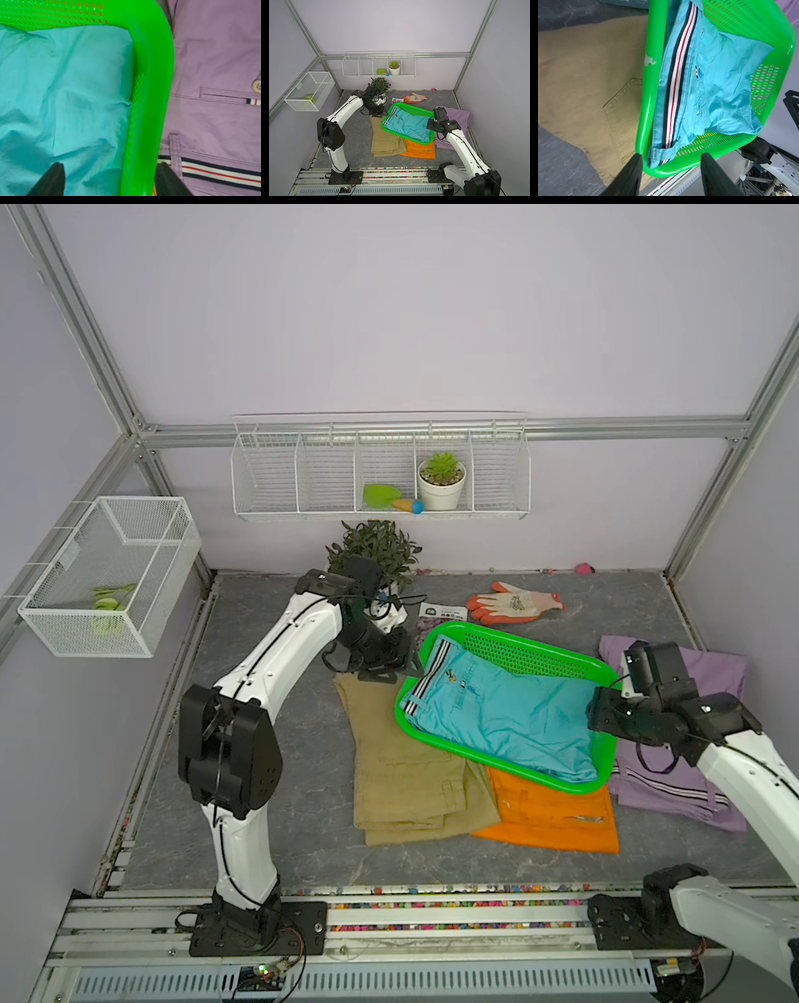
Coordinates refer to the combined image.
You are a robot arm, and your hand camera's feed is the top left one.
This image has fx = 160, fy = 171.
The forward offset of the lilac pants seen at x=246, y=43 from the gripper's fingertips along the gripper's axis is 13.4cm.
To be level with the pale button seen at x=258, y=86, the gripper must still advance 10.4cm.
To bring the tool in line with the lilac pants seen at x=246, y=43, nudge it right.
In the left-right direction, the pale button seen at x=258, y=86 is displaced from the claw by 17.8cm right.
